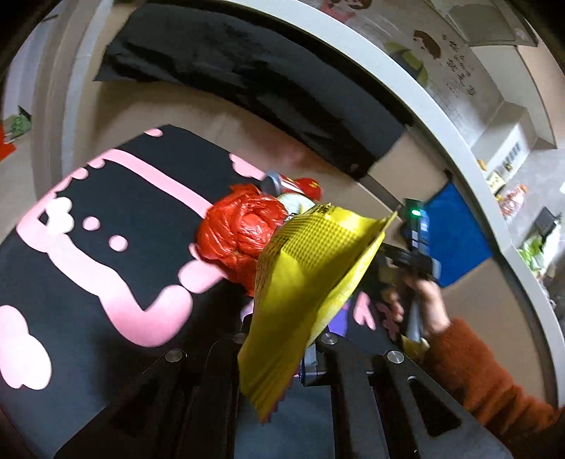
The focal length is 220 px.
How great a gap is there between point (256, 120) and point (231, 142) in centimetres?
6.8

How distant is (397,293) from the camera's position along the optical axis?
298 mm

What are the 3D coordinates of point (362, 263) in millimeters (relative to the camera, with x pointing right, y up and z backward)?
(27, -9, -70)

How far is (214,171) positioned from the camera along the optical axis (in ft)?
1.115

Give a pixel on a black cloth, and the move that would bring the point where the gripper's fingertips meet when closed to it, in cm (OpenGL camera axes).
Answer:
[247, 88], offset (-6.1, 29.2, -17.5)

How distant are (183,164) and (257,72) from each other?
194mm

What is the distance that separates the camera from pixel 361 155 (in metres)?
0.352

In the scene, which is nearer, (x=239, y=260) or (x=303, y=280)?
(x=303, y=280)

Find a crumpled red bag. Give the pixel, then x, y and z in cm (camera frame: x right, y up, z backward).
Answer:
(240,233), at (-4.2, 0.5, -21.2)

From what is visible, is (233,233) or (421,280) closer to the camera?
(233,233)

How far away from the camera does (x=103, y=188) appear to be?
0.198 metres

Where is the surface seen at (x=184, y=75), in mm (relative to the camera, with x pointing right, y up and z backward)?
(-183, 303, -288)

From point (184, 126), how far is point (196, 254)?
31.4 cm

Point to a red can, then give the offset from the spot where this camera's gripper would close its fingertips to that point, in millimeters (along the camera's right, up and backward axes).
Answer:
[300,185], offset (28, 121, -216)

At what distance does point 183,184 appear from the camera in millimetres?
282

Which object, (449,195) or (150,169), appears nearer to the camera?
(150,169)

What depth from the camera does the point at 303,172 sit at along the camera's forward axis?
1.383 ft

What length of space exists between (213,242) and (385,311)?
1.055 feet

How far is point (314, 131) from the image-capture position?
33.7 cm

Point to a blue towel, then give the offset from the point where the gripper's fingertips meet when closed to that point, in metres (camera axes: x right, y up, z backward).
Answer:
(456,233), offset (0.459, 0.048, -0.313)

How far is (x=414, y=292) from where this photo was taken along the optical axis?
10.76 inches

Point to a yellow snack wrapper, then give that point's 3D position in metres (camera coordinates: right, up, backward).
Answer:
(304, 293), at (0.007, -0.019, -0.075)
